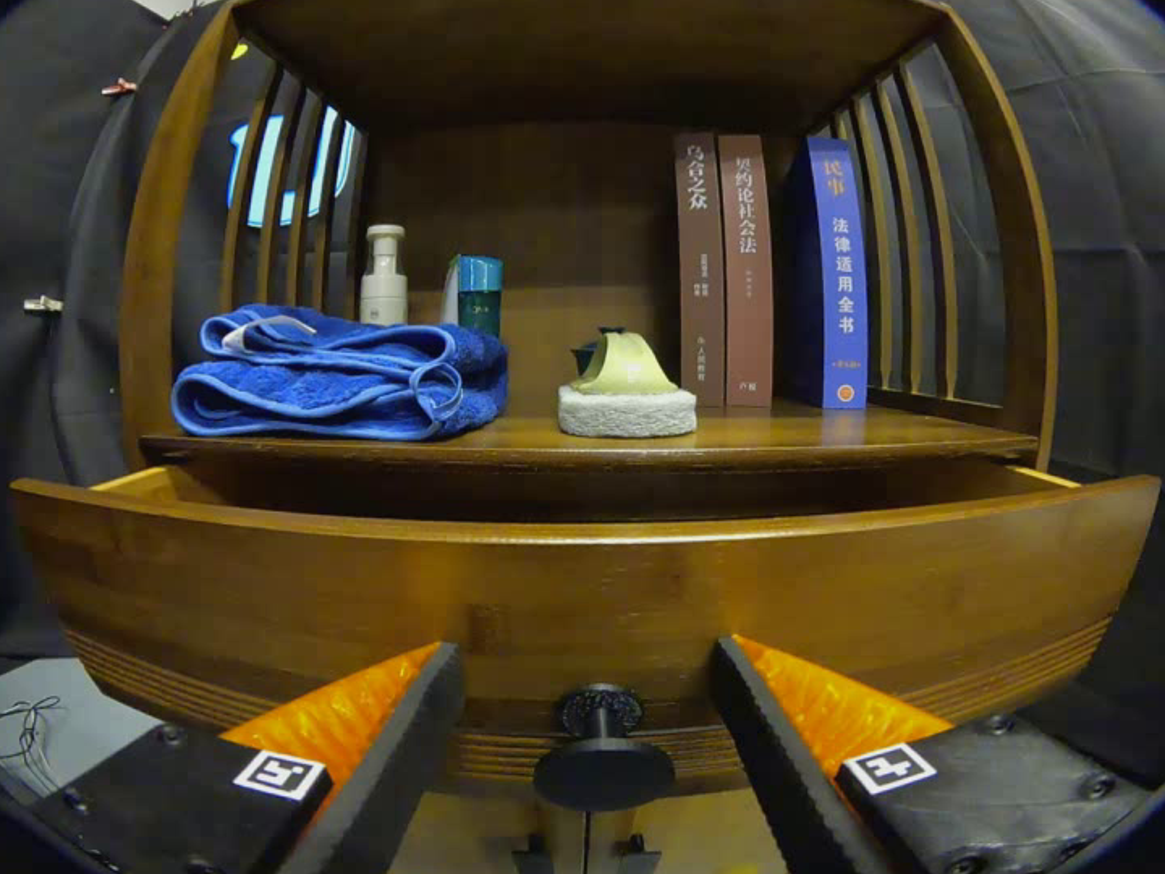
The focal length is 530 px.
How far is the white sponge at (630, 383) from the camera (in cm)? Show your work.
Actual size ≈ 6.1 cm
Opposite edges: (565, 383), (675, 383)
Apparent size = 675 - 565 = 110 px
Distance = focal length · actual size / apparent size = 530 · 6.1 / 110 = 29.4 cm
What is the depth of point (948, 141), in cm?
70.1
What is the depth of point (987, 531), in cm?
14.1
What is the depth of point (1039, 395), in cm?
22.6
